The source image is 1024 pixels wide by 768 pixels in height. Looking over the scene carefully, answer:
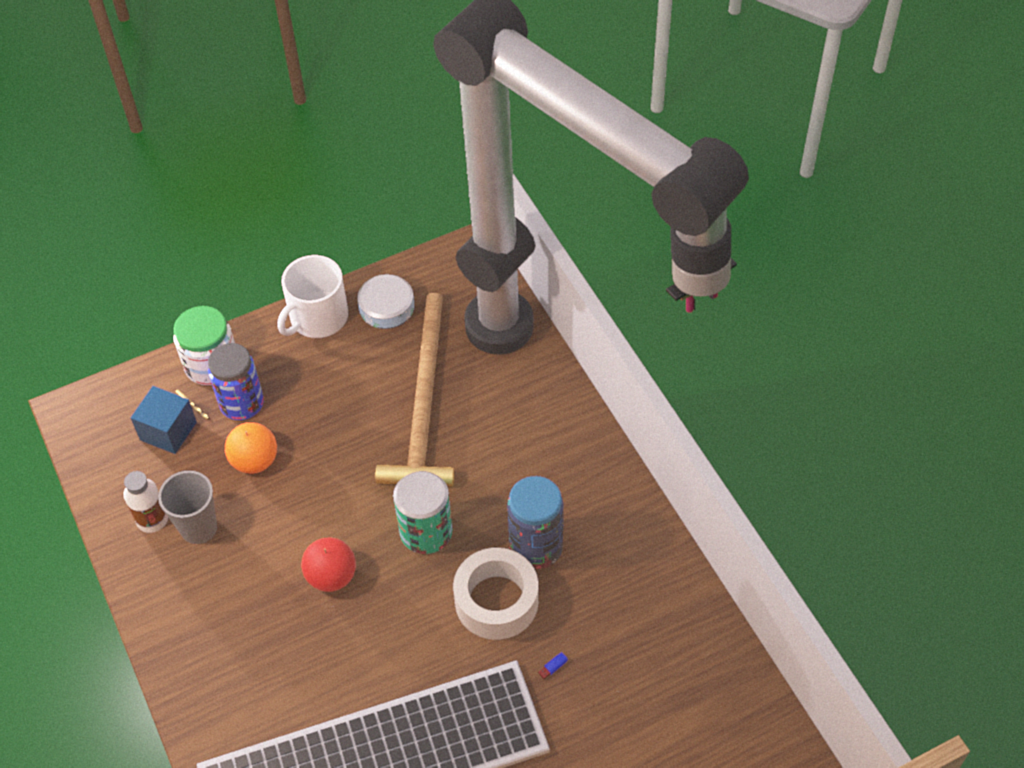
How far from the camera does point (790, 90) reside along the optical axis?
3.548 m

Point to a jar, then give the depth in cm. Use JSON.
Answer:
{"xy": [536, 521], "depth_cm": 201.4}

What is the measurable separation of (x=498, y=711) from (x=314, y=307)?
0.678m

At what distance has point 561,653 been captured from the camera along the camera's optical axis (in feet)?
6.711

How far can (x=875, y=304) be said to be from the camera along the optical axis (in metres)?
3.195

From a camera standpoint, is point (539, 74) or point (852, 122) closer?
point (539, 74)

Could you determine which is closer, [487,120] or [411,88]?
[487,120]

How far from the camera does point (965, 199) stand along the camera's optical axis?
3.351m

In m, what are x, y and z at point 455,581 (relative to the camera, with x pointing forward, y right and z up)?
(2.065, -0.076, -0.266)

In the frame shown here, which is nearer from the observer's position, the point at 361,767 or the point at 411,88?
the point at 361,767

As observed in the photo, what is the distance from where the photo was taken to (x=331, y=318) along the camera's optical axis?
7.648 ft

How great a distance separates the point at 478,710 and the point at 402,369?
1.861 ft

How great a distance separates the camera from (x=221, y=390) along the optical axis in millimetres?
2209

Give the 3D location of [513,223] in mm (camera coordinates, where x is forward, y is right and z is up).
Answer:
(2139, 2, 224)

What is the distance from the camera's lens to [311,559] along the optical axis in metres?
2.071

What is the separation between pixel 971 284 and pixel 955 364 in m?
0.215

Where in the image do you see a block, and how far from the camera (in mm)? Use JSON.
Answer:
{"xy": [163, 419], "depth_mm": 2206}

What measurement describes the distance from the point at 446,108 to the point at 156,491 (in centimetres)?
165.5

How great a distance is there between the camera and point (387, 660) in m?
2.054
